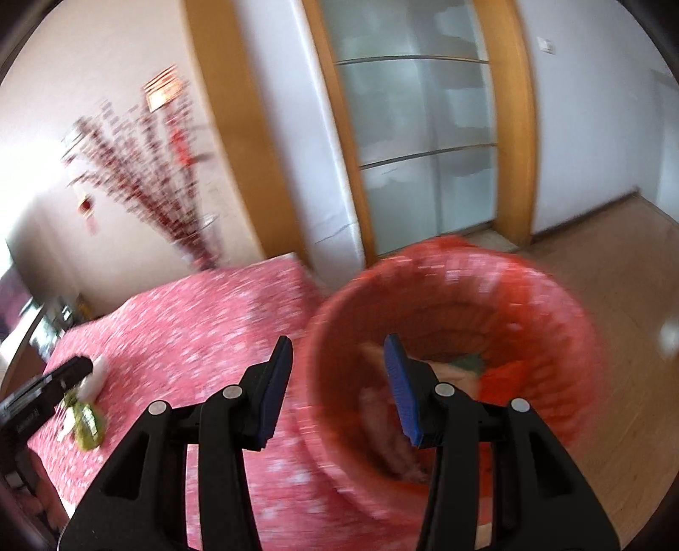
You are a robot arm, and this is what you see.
For this image, determine the depth of the spot at pixel column 391, row 224. Answer in cm. Round it. -> Around 136 centimetres
distance camera the red basket near column 531, row 297
Answer in cm. Round it. -> Around 24 centimetres
How far into the scene is the spot at pixel column 476, row 115, counting from the camera (cm)? Round it. -> Around 108 centimetres
Taking the spot at pixel column 547, row 346 as the closer one, how much farther is the spot at pixel column 541, row 189 (cm)? Round it. -> Around 86 centimetres
